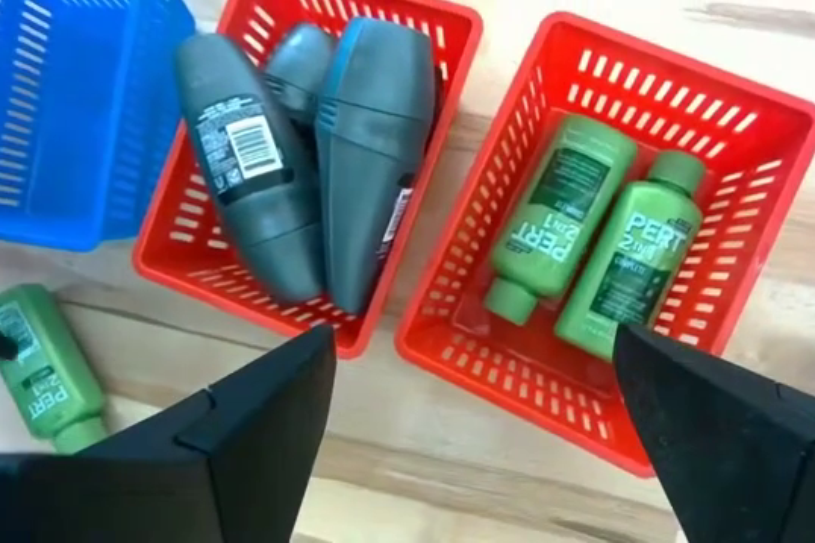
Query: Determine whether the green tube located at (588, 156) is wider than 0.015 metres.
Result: Yes
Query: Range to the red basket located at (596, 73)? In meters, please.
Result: 0.215 metres
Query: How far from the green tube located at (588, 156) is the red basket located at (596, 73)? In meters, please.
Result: 0.036 metres
